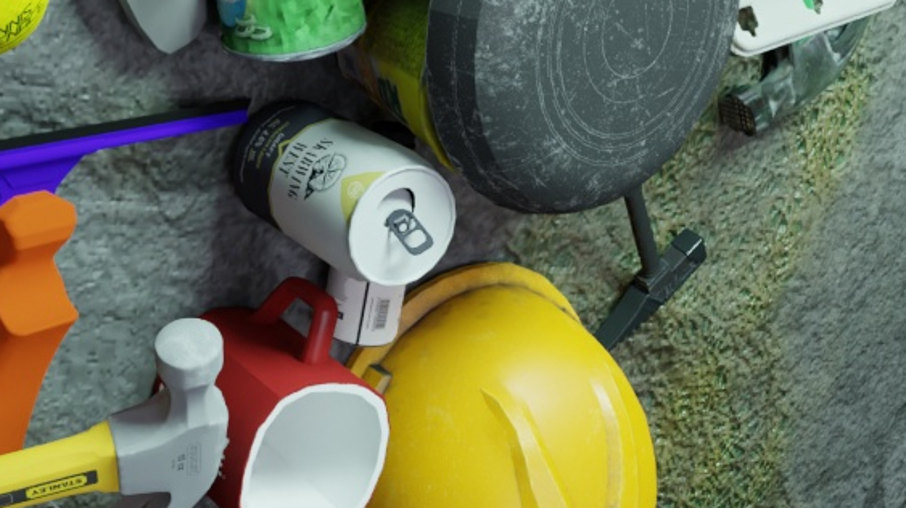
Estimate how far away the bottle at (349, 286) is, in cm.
77.3
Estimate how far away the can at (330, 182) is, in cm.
70.3
